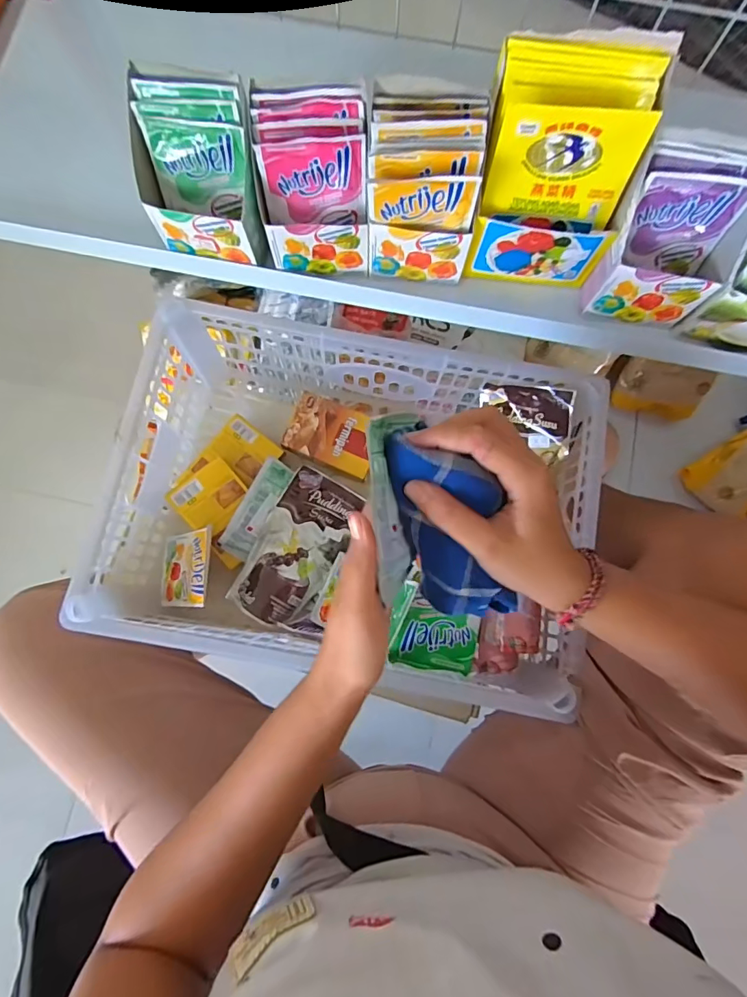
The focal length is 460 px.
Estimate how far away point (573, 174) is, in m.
0.31
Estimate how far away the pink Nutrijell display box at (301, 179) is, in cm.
35.9
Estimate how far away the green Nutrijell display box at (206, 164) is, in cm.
35.7
